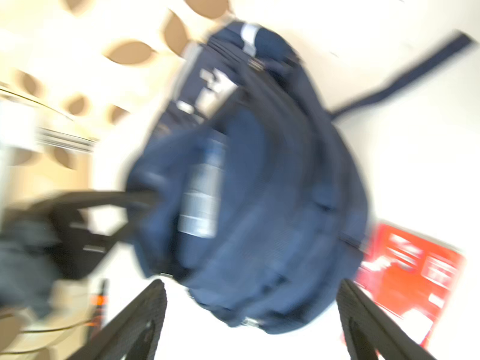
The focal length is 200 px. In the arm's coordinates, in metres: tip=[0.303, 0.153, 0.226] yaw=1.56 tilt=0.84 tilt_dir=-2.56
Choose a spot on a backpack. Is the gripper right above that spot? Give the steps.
Backpack: at (252, 229)
Going straight down, the gripper lands at: (320, 254)
Gap right in the picture ≈ -0.055 m
Gap up in the picture ≈ 0.024 m
Picture right, in the arm's axes = (cos(yaw), sin(yaw)) = (cos(1.56), sin(1.56)) = (0.011, 1.000)
Picture up, in the arm's axes = (-sin(yaw), cos(yaw)) = (-1.000, 0.011)
Move = gap right * picture right + gap up * picture up = -0.055 * (0.011, 1.000) + 0.024 * (-1.000, 0.011) = (-0.025, -0.055) m
New position = tip + move = (0.303, 0.153) + (-0.025, -0.055) = (0.278, 0.098) m
Length of the move = sqrt((-0.025)^2 + (-0.055)^2) = 0.060 m
Lined up (within 0.02 m)? 0.060 >= 0.02, so no
